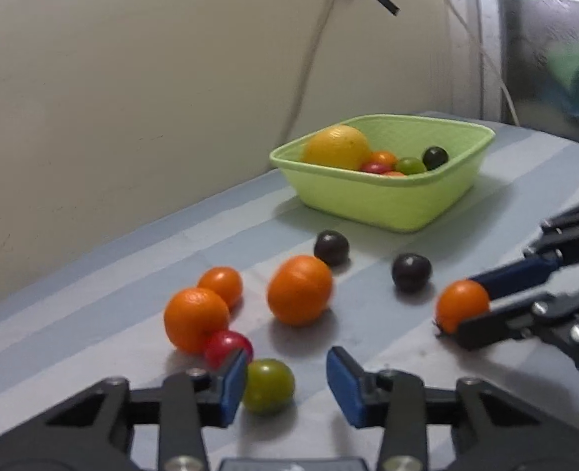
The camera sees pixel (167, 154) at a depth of 0.40 meters.
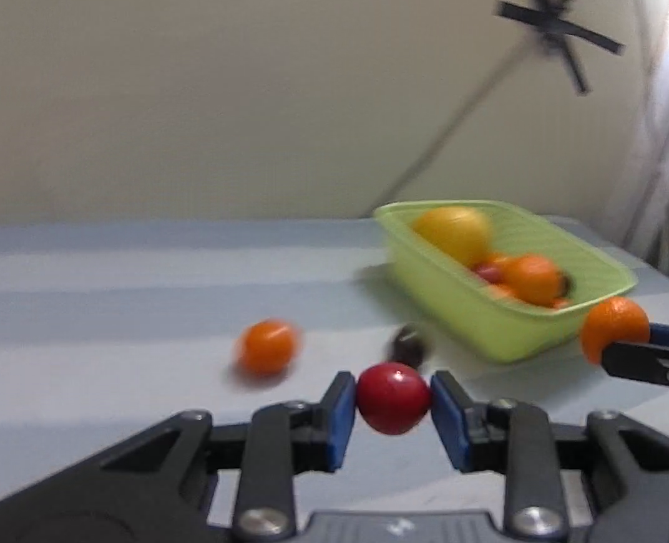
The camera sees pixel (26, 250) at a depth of 0.32 meters.
